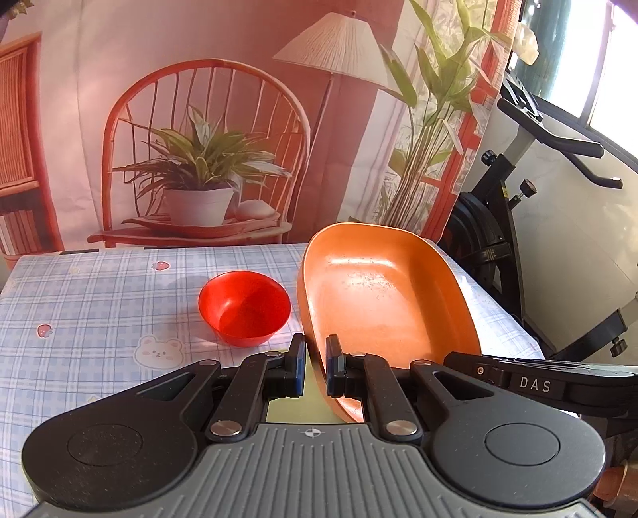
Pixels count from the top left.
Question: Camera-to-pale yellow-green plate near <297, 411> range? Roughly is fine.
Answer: 31 centimeters

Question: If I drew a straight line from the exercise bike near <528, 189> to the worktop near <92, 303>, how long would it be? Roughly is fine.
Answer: 104 centimeters

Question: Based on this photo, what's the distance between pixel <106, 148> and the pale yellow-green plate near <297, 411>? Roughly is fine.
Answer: 53 centimeters

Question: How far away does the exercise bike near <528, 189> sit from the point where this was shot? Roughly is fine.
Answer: 67 centimeters

